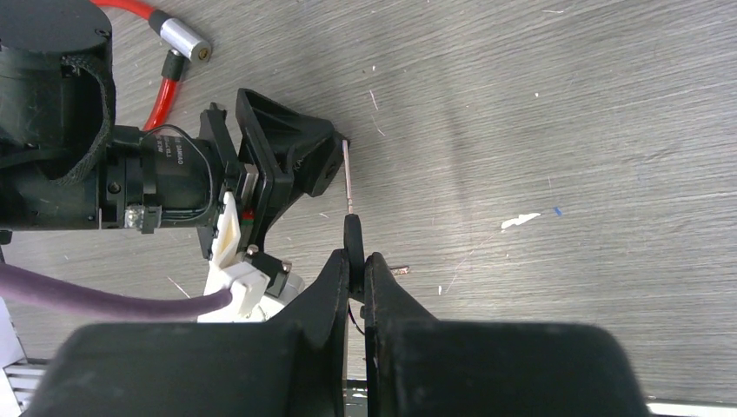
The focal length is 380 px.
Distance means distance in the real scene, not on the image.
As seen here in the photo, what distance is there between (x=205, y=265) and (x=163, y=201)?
9.46 inches

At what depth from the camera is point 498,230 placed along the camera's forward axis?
11.69 inches

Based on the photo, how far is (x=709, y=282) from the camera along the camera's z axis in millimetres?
253

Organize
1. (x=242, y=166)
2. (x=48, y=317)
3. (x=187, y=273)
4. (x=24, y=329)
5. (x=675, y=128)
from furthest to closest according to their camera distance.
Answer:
(x=24, y=329) → (x=48, y=317) → (x=187, y=273) → (x=675, y=128) → (x=242, y=166)

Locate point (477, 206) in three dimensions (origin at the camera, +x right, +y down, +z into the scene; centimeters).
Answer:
(9.0, -0.5, 29.8)

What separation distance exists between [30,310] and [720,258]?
2.853 feet

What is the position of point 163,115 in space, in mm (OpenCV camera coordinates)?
(-209, -101, 389)

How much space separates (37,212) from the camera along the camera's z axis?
0.582 feet

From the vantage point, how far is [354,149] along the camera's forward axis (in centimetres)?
32.6

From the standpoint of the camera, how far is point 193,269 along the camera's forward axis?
17.23 inches

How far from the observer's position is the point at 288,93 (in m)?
0.335

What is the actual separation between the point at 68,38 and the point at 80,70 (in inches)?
0.44

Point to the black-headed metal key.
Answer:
(349, 213)

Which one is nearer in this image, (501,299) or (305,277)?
(501,299)

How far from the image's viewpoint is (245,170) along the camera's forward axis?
20.1 centimetres

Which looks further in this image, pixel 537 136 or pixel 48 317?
pixel 48 317

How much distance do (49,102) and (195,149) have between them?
0.256 feet

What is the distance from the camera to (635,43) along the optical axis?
0.775 feet
